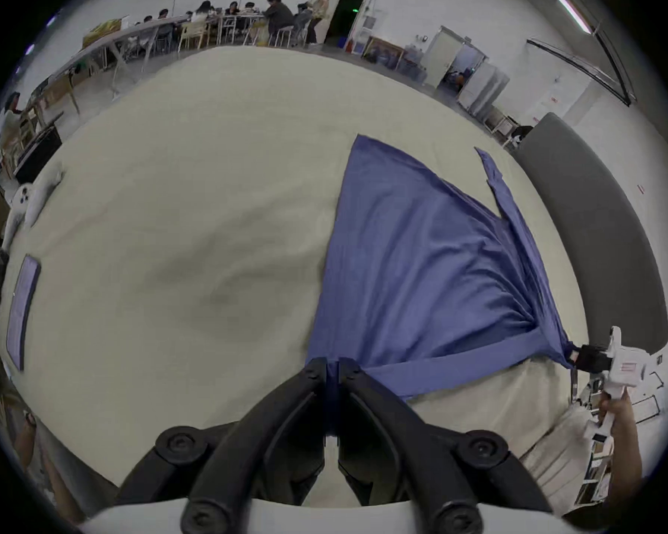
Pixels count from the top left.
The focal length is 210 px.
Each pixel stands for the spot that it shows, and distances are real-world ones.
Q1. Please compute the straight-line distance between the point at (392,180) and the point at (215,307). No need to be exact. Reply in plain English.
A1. They're about 298 millimeters apart.

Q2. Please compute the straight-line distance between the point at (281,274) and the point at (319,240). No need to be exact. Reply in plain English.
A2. They're about 58 millimeters apart.

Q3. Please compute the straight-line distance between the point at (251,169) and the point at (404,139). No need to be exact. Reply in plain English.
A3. They're about 361 millimeters apart.

